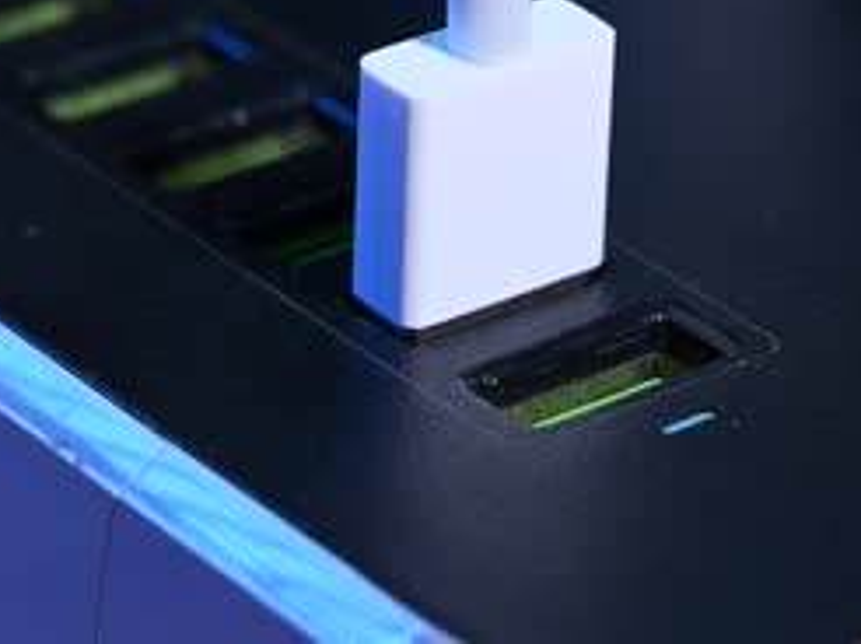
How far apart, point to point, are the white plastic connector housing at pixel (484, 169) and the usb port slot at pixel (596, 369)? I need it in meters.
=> Roughly 0.014 meters.
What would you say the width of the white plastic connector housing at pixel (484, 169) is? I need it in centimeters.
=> Roughly 1.5 centimeters.
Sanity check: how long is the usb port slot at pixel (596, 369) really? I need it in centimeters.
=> Roughly 1.3 centimeters.
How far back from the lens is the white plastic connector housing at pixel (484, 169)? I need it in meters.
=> Roughly 0.289 meters.
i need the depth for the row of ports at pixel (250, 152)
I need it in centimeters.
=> Roughly 31.7 centimeters.
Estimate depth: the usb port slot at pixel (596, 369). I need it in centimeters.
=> Roughly 29.4 centimeters.
